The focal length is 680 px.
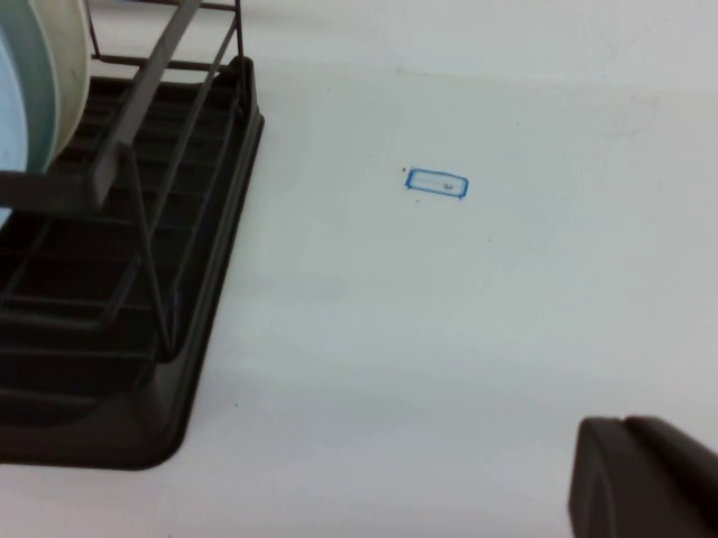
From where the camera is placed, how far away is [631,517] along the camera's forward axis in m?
0.08

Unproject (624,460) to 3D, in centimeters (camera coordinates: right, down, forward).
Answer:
(3.8, 2.5, 9.8)

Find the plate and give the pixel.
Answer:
(7, 101)

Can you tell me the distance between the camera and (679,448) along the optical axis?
0.334 ft

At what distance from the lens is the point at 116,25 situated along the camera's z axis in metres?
0.51

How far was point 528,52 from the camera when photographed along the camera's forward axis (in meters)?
0.53

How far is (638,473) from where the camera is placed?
0.09 m

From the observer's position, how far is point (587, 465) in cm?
10.9

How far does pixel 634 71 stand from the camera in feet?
1.76

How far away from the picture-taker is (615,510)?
9.1cm

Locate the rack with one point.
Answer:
(136,281)
